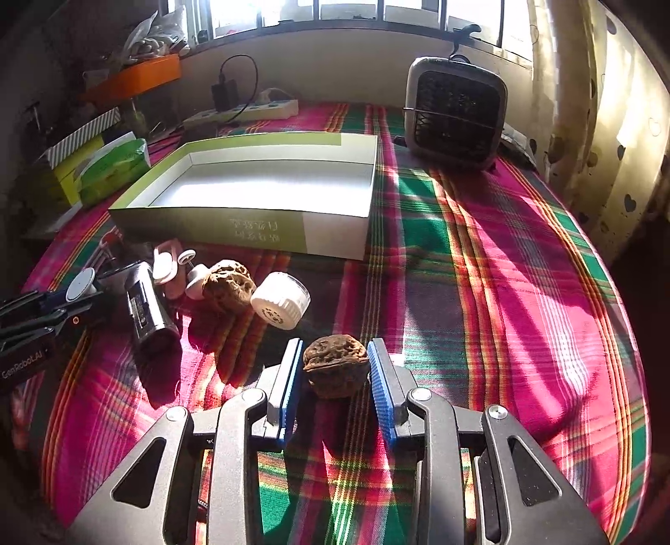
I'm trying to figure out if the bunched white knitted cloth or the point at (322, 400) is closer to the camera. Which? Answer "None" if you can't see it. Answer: None
Check whether the camera can see a white cap. Answer: Yes.
Tell me how far into the scene the brown walnut at pixel (334, 366) sits, measured from the camera. Answer "None" if you can't see it. Answer: Roughly 10.3 cm.
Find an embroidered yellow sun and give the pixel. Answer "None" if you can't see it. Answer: None
Check whether the camera can see a small grey fan heater. Answer: Yes.
